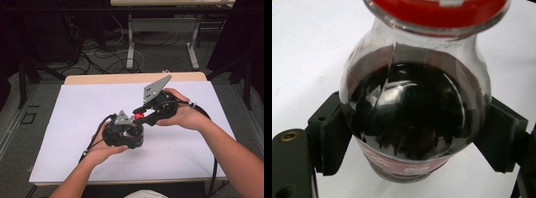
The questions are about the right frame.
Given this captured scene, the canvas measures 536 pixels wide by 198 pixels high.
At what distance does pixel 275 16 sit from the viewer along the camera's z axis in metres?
0.32

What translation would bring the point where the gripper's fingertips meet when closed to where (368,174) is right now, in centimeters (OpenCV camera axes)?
(-4.5, 7.7, 8.5)

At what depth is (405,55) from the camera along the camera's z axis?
0.213 feet

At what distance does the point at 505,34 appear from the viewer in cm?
32.8

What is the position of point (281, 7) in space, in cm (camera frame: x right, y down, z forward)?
(-23.4, -17.4, 32.9)

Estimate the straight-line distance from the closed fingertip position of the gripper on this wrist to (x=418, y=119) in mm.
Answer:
45

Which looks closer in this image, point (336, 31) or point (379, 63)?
point (379, 63)

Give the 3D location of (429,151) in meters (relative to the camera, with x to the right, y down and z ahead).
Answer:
(0.011, 0.021, 0.074)

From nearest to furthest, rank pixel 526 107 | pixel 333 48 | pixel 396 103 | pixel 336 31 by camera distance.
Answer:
pixel 396 103
pixel 526 107
pixel 333 48
pixel 336 31

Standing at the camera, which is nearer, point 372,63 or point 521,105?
point 372,63

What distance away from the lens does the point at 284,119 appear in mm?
223

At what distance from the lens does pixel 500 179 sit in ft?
0.68

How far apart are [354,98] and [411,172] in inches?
1.89

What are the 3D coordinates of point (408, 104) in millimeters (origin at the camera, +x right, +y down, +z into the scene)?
(2, 2, 67)

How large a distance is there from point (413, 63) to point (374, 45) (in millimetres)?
17

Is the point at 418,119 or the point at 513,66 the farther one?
the point at 513,66

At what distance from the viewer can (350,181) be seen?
194 millimetres

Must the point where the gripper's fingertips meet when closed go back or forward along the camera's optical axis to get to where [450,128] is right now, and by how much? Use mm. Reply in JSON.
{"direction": "back", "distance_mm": 41}

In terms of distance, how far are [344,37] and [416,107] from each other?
10.93 inches

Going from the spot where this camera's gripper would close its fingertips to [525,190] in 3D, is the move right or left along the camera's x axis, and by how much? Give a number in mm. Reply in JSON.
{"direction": "right", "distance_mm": 42}

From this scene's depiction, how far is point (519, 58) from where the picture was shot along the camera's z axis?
0.30 metres

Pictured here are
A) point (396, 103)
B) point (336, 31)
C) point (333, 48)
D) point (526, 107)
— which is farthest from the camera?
point (336, 31)

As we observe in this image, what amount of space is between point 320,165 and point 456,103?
2.53 inches

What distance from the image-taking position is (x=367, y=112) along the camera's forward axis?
7.1cm

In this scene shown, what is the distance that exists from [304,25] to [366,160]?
264 millimetres

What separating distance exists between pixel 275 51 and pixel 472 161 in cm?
33.0

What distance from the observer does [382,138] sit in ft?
0.24
